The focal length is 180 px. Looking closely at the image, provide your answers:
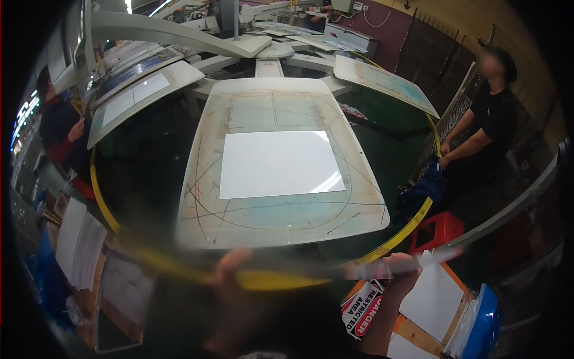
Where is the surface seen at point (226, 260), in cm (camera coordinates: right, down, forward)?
(-10.6, 13.0, 27.3)

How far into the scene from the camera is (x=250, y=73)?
133.1 centimetres

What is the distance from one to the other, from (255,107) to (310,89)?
31.7 cm

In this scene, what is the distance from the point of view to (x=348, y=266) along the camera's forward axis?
0.565m

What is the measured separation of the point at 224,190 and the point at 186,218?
130 mm

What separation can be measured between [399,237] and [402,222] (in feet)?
1.575

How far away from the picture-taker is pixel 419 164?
1595 millimetres

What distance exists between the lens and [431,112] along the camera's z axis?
0.969 meters

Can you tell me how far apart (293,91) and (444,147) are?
110.2 centimetres

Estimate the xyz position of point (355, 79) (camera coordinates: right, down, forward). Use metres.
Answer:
(0.417, -0.666, 0.997)

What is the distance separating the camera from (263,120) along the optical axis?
660 mm

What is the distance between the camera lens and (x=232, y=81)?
2.662 feet

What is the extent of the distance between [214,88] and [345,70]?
0.861 m

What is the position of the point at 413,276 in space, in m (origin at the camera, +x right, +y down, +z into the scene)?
(0.239, 0.182, 0.263)

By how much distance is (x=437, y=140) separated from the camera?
1.058 m

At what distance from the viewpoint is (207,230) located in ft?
1.346

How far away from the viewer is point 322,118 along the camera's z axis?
2.298ft
